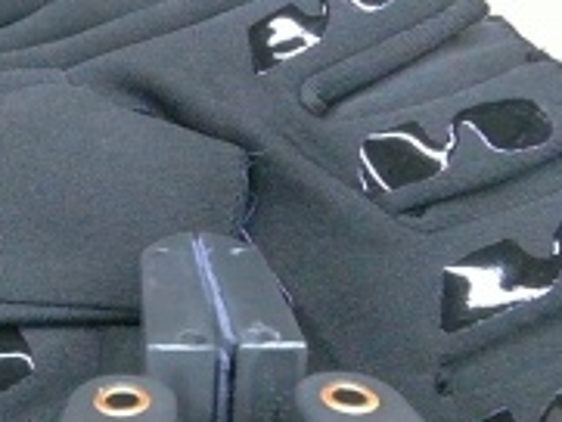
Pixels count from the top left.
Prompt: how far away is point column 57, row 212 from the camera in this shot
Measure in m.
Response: The depth is 0.124 m.

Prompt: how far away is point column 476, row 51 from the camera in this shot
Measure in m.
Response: The depth is 0.167 m.

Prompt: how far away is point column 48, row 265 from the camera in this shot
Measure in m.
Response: The depth is 0.119 m.

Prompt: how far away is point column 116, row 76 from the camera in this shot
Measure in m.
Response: The depth is 0.149 m.

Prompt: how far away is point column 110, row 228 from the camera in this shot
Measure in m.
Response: The depth is 0.124 m.

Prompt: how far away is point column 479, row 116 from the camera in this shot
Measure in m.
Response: The depth is 0.144 m.

